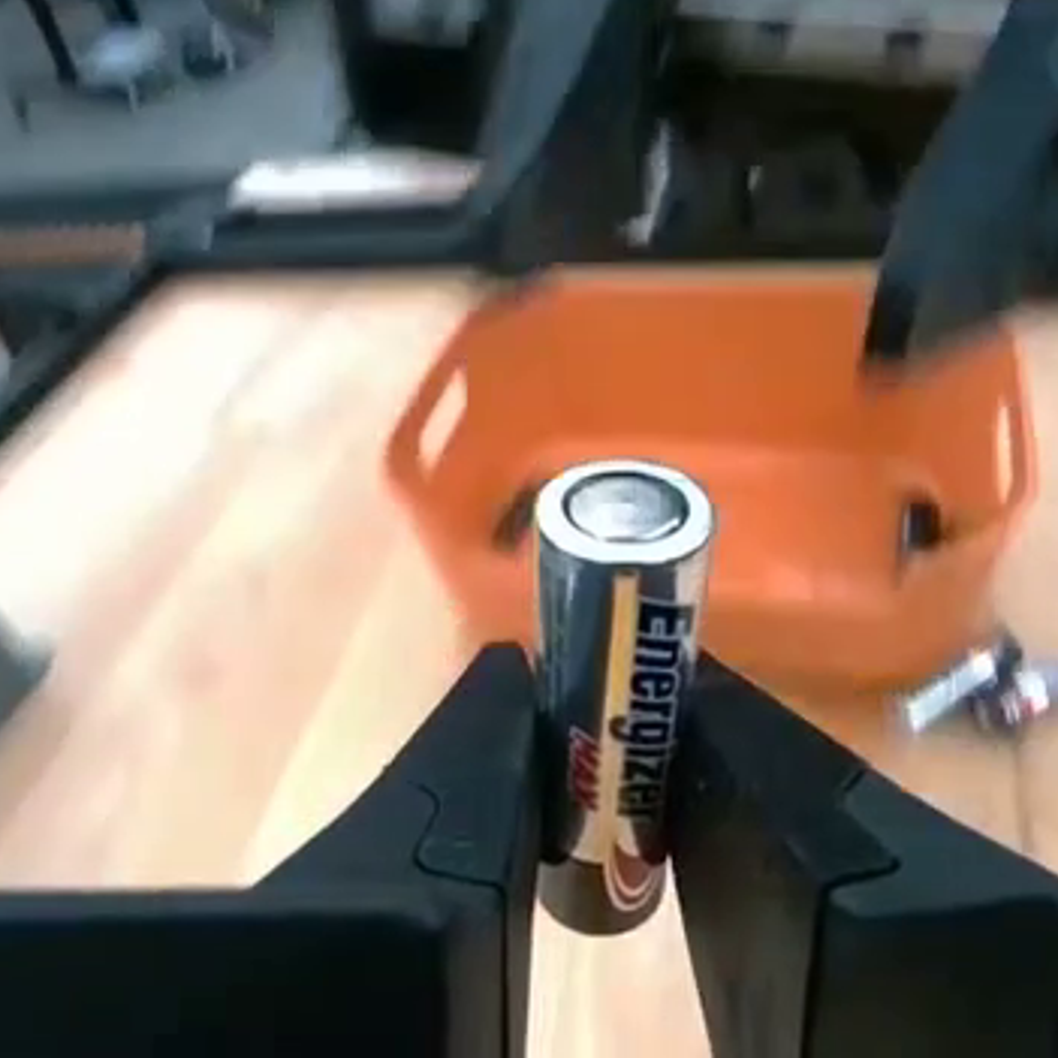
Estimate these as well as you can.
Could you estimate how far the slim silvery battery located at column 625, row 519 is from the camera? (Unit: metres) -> Around 0.078 m
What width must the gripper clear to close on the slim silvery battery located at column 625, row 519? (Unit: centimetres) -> Around 1.2 cm
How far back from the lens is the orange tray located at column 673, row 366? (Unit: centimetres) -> Around 39.7 cm
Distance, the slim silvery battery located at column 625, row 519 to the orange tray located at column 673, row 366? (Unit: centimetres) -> Around 33.0 cm
